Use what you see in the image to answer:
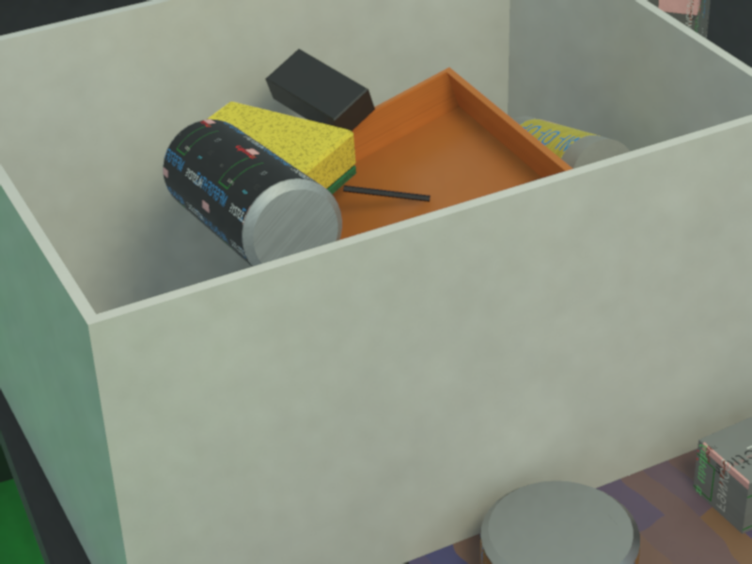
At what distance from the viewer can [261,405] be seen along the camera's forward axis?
2.585 feet

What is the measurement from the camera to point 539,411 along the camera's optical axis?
0.885m

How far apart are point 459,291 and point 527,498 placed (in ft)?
0.466

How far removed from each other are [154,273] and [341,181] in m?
0.199

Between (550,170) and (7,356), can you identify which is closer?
(550,170)

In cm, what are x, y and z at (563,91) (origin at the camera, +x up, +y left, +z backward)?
(12.7, -12.5, -107.6)

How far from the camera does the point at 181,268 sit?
1.094 meters

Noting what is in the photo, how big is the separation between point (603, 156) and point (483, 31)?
8.22 inches

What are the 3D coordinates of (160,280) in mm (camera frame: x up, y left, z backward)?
(1, 145, -1091)

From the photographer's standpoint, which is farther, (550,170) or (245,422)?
(550,170)

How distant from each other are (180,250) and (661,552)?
15.15 inches

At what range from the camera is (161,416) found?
0.762 meters

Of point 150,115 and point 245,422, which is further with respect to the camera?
point 150,115

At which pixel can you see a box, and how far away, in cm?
[320, 92], 98.1 cm

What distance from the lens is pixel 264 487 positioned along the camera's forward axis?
2.681ft

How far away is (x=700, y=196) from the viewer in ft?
2.812

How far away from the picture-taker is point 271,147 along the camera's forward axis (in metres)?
0.930

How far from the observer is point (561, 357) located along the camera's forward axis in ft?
2.857
